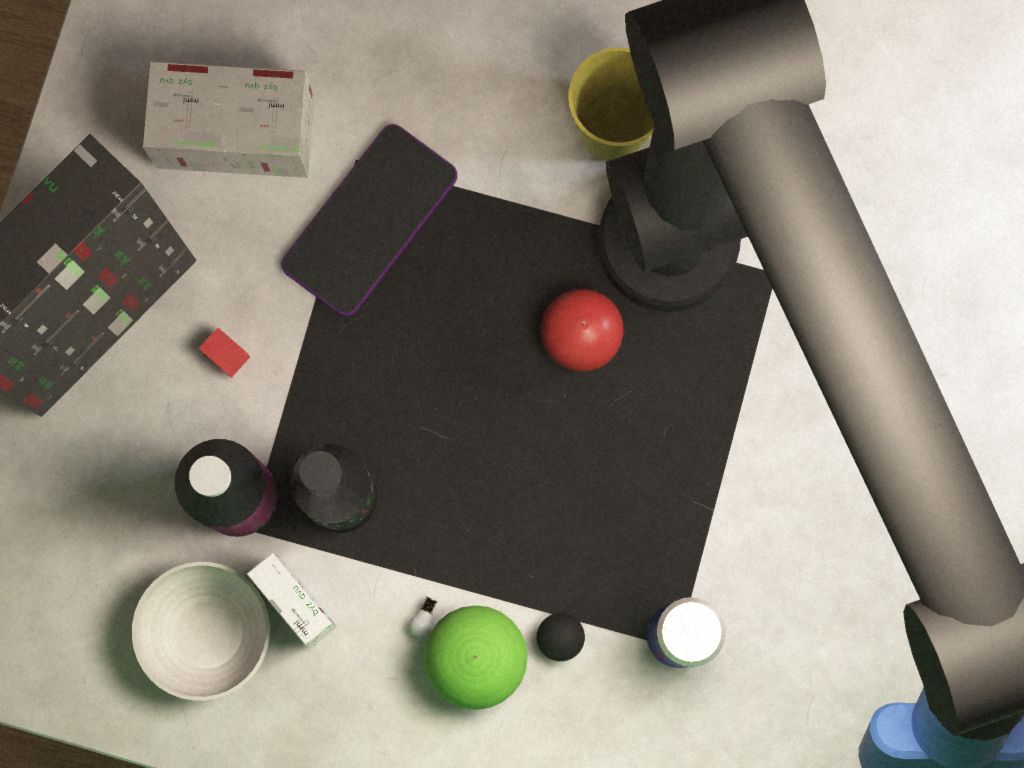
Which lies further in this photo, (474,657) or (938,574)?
(474,657)

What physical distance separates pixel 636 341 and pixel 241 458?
0.364 metres

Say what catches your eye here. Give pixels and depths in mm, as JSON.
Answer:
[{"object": "bottle", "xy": [334, 488], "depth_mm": 1684}, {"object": "bowl", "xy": [200, 631], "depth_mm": 1881}]

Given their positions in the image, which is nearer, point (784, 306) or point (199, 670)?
point (784, 306)

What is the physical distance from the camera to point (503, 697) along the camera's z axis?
1826 mm

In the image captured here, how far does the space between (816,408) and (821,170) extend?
54.6 cm

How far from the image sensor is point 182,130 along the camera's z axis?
1858mm

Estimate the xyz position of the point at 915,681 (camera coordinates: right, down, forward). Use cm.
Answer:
(33.3, 24.6, 188.4)

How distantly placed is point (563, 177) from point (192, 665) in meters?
0.513

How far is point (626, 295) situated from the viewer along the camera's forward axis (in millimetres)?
1909

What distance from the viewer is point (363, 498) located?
176.0 centimetres

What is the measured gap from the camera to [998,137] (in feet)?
6.378

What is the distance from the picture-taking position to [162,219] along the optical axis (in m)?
1.743

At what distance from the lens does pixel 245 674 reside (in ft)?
6.079

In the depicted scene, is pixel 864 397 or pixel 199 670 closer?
pixel 864 397

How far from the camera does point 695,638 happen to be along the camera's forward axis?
1.753 meters

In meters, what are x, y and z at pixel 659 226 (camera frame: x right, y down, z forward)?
(0.110, -0.117, 1.700)

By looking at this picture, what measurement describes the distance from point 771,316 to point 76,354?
57.7 cm
